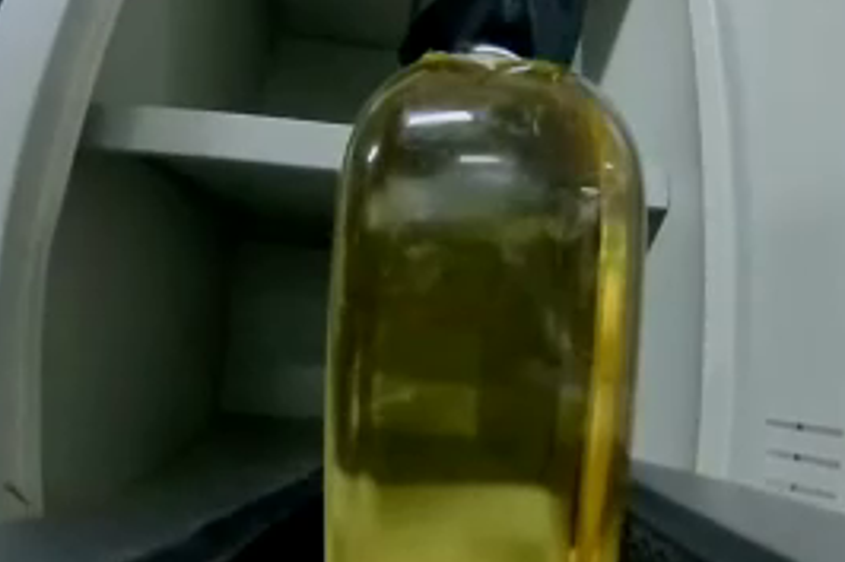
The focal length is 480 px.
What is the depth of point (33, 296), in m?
0.13
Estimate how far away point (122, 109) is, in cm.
17.9
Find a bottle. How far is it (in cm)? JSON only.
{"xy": [493, 188], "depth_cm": 6.2}
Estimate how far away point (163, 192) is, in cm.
28.3
